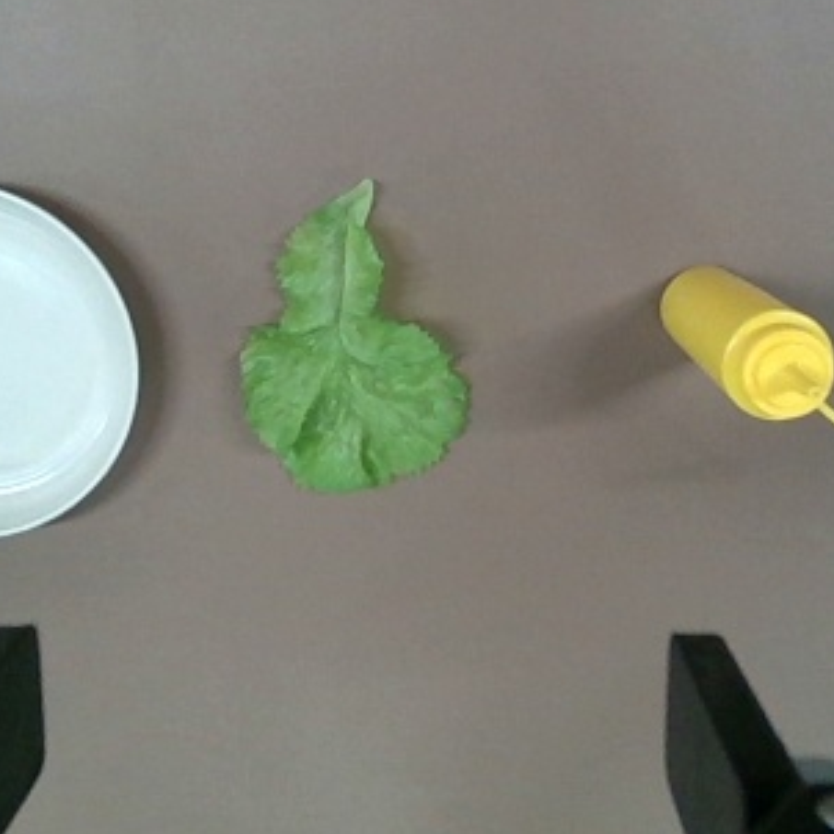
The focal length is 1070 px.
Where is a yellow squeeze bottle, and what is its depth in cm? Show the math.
Pixel: (763, 349)
Edges: (765, 419), (833, 351)
Size in the image = sqrt((833 - 765)^2 + (419 - 351)^2) = 96 px
Actual size: about 4.0 cm
Distance = focal length * actual size / size in the image = 1070 * 4.0 / 96 = 44.6 cm
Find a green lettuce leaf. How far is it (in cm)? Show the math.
Pixel: (357, 396)
Edges: (284, 248), (395, 480)
Size in the image = sqrt((395 - 284)^2 + (480 - 248)^2) = 257 px
Actual size: about 14.2 cm
Distance = focal length * actual size / size in the image = 1070 * 14.2 / 257 = 59.1 cm
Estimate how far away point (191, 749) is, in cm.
63.2
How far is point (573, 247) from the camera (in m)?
0.579
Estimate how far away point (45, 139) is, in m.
0.571
